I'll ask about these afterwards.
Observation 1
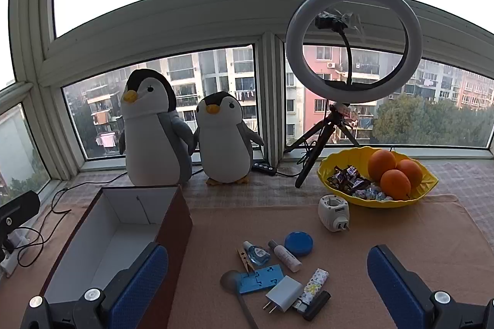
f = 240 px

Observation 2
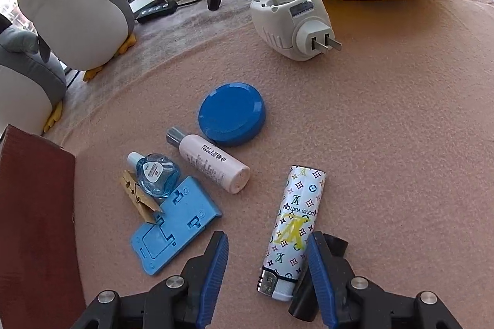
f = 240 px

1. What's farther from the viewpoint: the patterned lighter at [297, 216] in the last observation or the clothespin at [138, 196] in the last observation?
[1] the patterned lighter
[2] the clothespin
[2]
